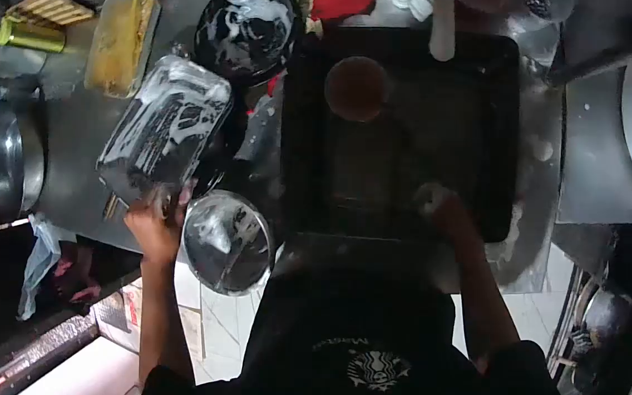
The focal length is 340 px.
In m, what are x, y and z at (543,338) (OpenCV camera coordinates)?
(1.143, 0.779, 1.392)

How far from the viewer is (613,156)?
53.4 cm

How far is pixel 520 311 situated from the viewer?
4.622 ft

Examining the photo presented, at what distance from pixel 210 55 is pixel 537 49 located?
2.079ft

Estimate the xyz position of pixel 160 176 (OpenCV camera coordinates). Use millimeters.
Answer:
(-269, -30, 546)

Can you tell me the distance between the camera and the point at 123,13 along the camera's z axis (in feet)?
2.048

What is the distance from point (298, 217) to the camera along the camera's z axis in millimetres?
1018

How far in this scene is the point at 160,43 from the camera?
2.252 feet

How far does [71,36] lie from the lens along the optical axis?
0.702 meters

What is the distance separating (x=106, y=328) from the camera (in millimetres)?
1925

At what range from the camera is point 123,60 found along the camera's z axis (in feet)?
2.149

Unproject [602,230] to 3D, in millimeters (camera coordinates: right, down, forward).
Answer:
(912, 139, 822)

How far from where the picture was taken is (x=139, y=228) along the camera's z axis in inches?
17.64

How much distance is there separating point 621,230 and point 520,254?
0.548 m
